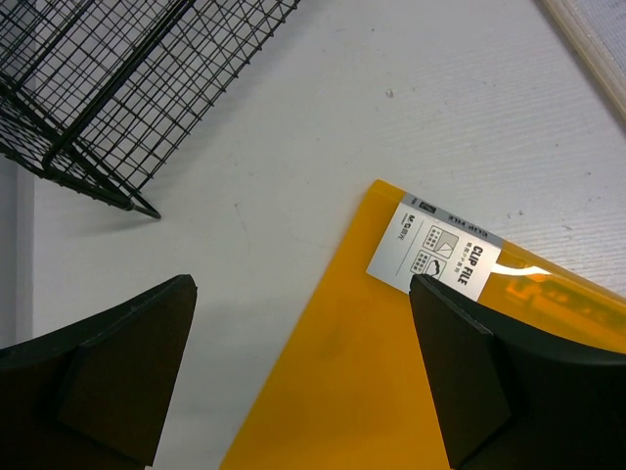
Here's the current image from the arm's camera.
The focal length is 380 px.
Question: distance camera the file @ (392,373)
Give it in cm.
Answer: Close to 24.8 cm.

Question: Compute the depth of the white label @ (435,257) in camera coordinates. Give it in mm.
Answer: Approximately 243 mm.

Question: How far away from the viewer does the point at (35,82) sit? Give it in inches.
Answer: Around 13.2 in.

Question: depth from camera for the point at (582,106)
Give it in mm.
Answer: I'd say 260 mm.

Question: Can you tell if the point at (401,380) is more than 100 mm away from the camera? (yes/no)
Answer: Yes

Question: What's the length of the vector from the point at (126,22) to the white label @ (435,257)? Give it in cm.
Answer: I'd say 32.6 cm.

